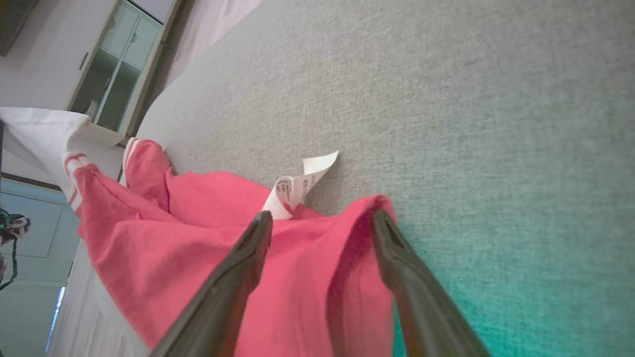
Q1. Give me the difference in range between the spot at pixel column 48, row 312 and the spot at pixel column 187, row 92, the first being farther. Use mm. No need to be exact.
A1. about 1421 mm

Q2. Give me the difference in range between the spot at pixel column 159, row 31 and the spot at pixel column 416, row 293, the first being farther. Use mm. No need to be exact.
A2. about 1833 mm

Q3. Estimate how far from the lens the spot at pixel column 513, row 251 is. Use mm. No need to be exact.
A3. about 83 mm

